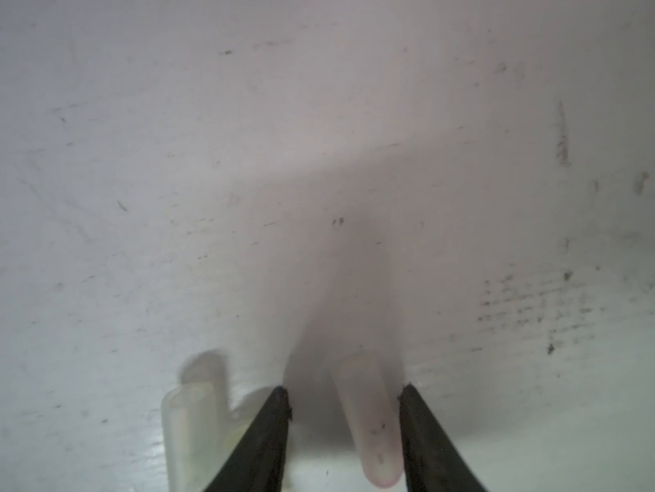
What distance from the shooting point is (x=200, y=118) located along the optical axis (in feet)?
0.302

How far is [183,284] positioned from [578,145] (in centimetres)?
14.4

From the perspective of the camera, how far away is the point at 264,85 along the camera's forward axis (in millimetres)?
91

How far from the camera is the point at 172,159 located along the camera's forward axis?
93 mm

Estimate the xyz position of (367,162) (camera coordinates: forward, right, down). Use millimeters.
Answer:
(93, 14, -26)

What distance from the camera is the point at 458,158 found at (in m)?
0.092

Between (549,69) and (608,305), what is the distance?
0.082 metres

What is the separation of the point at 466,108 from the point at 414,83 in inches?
0.76

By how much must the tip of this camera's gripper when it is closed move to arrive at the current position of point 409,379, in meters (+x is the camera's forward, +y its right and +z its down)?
(0.003, 0.024, -0.004)

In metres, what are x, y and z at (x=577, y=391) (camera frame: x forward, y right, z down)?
(0.097, 0.093, 0.051)

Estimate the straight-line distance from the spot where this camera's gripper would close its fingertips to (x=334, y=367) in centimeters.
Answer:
1.0

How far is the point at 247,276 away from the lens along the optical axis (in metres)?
0.096

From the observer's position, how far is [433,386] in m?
0.098

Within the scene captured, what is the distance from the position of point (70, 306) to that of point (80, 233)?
22mm

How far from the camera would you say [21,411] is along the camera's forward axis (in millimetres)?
99

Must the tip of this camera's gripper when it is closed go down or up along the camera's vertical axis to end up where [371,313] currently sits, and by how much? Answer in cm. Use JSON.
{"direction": "up", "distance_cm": 2.7}

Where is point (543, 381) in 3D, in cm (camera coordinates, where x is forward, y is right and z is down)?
(9.7, 8.0, 4.7)

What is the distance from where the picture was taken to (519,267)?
9.4 centimetres

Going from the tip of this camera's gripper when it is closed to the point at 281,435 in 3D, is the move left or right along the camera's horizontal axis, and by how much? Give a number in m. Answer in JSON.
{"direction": "left", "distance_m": 0.019}

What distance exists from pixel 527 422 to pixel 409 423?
0.053 m

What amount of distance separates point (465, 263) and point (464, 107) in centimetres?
5.0

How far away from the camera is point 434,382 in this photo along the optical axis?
9.8 cm
